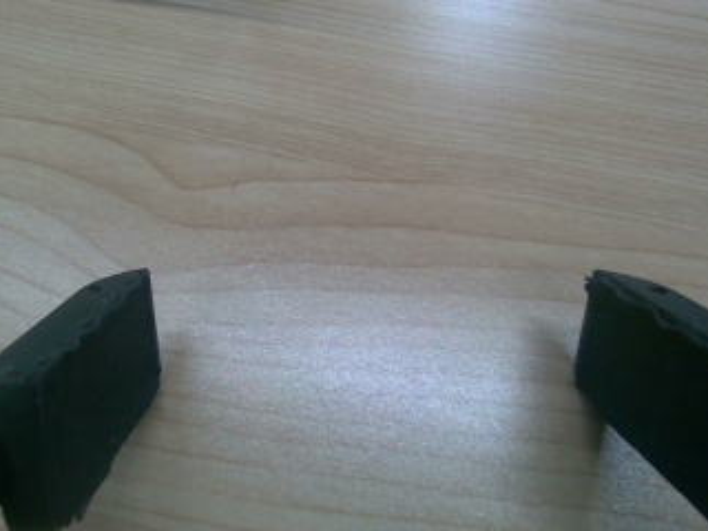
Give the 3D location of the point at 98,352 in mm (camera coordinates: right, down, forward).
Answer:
(-36, 12, 66)

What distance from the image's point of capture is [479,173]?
0.421 ft

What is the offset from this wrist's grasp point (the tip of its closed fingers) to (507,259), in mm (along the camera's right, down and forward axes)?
(35, -8, 5)

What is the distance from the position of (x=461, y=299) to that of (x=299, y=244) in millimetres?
40

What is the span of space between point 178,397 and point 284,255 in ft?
0.13

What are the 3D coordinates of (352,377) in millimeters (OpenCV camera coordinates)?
(0, 24, 102)

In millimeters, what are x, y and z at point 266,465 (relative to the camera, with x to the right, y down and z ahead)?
(-17, 39, 93)

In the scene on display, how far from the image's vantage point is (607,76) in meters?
0.15

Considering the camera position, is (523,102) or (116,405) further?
(523,102)

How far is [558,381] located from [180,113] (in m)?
0.12

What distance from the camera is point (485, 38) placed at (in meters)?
0.15

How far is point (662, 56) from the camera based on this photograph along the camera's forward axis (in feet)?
0.50

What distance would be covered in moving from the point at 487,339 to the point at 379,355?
0.080 feet

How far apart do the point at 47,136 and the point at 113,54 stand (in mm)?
34

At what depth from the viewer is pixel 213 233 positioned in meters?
0.12

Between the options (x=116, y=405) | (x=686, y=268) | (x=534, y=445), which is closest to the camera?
(x=116, y=405)

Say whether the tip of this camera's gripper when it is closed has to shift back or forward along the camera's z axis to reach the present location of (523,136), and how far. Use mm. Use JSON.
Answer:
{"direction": "forward", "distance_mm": 22}

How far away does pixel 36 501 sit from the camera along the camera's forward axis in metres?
0.06

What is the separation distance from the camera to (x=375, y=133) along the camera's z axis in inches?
5.20

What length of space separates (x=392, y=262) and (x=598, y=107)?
80 mm

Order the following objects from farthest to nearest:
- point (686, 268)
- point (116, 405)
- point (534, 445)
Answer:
point (686, 268)
point (534, 445)
point (116, 405)

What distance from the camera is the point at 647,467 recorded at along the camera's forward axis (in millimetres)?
98

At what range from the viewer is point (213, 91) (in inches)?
5.37

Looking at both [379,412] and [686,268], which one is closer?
[379,412]

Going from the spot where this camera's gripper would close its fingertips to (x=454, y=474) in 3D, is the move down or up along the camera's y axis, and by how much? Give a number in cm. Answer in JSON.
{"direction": "down", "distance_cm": 3.4}

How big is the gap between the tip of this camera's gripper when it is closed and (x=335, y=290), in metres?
0.007

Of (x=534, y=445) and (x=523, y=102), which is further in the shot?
(x=523, y=102)
